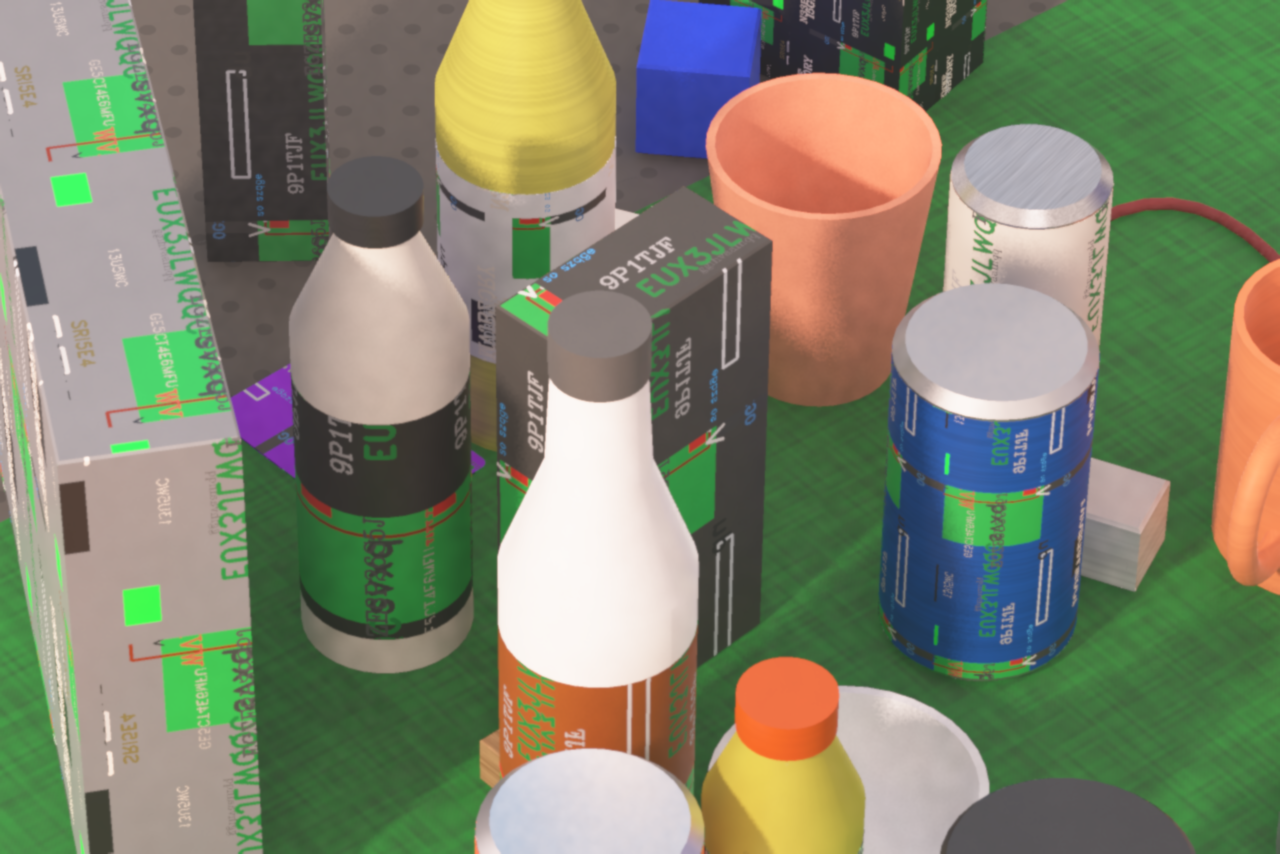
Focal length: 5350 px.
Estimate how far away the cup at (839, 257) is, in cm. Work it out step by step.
Real size ≈ 11.4 cm
Edges: (813, 74), (859, 398)
Size in pixels = √((859 − 813)² + (398 − 74)²) = 327 px
Distance = focal length × real size ÷ size in pixels = 5350 × 11.4 ÷ 327 = 186.5 cm
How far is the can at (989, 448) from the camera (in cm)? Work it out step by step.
Real size ≈ 13.3 cm
Edges: (977, 680), (999, 284)
Size in pixels = √((999 − 977)² + (680 − 284)²) = 397 px
Distance = focal length × real size ÷ size in pixels = 5350 × 13.3 ÷ 397 = 179.2 cm
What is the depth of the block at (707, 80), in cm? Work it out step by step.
Real size ≈ 4.3 cm
Edges: (637, 75), (755, 85)
Size in pixels = √((755 − 637)² + (85 − 75)²) = 118 px
Distance = focal length × real size ÷ size in pixels = 5350 × 4.3 ÷ 118 = 195.0 cm
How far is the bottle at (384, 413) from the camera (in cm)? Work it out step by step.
Real size ≈ 5.7 cm
Edges: (292, 416), (470, 412)
Size in pixels = √((470 − 292)² + (416 − 412)²) = 178 px
Distance = focal length × real size ÷ size in pixels = 5350 × 5.7 ÷ 178 = 171.3 cm
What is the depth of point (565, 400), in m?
1.54
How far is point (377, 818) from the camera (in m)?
1.71
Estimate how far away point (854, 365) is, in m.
1.85
